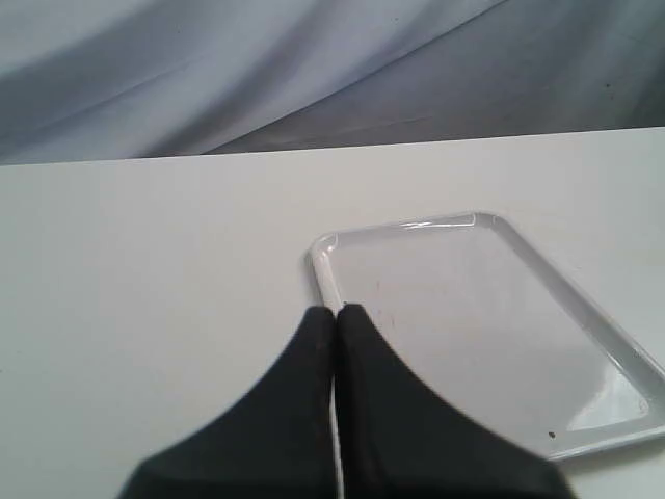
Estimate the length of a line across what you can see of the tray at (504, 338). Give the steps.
Physical size ~ 26.3 cm
Opposite edges: (371, 227), (639, 440)
Apparent size = sqrt((639 - 371)**2 + (440 - 227)**2) = 342 px
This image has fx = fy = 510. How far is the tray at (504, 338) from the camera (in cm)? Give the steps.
Distance = focal length * physical size / apparent size = 510 * 26.3 / 342 = 39.2 cm
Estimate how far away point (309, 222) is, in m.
0.51
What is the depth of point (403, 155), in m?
0.65
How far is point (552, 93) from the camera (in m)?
0.84
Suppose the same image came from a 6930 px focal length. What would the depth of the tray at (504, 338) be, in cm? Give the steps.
Distance = focal length * physical size / apparent size = 6930 * 26.3 / 342 = 532.9 cm
